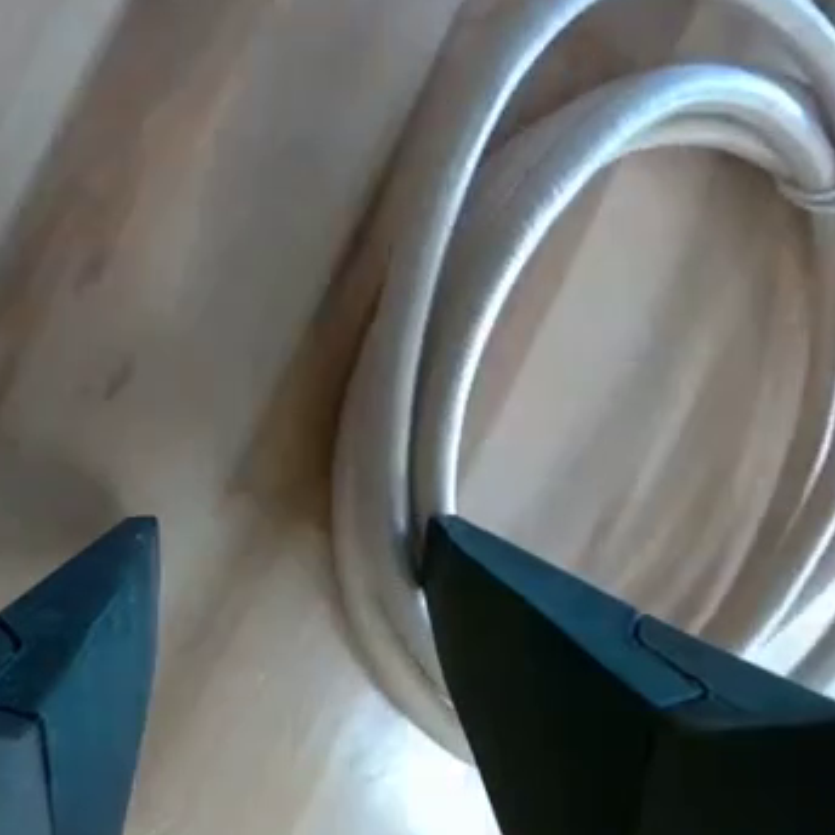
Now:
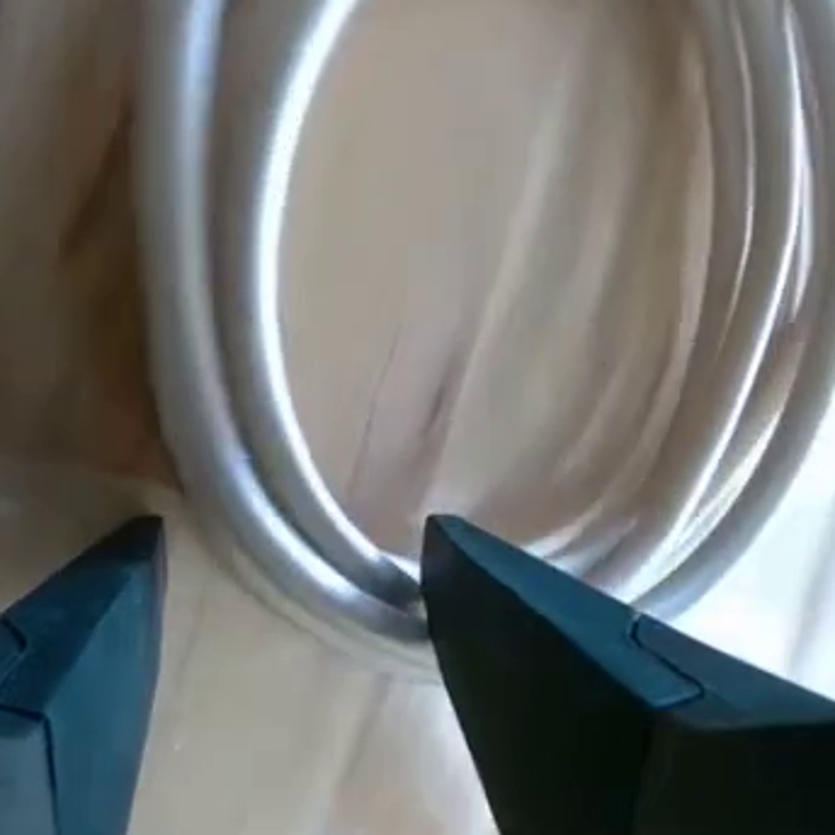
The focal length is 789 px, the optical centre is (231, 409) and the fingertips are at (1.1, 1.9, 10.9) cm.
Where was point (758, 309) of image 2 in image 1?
out of view
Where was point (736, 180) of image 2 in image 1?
[827, 382]
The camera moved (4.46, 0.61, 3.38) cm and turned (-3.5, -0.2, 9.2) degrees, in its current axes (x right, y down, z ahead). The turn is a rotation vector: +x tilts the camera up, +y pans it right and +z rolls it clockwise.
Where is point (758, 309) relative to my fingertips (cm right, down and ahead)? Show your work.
In image 1: out of view, so can't triangulate
Estimated depth ≈ 14.0 cm
Right of the camera = (x - centre x) * depth / focal length = (758 - 231) * 14.0 / 789 = 9.4 cm
Down from the camera = (y - centre y) * depth / focal length = (309 - 409) * 14.0 / 789 = -1.8 cm
Offset = (right, down, depth) - fingertips = (9.4, -1.8, 14.0) - (1.1, 1.9, 10.9) = (8.3, -3.7, 3.1) cm
Would the fingertips close on that exact spot? no
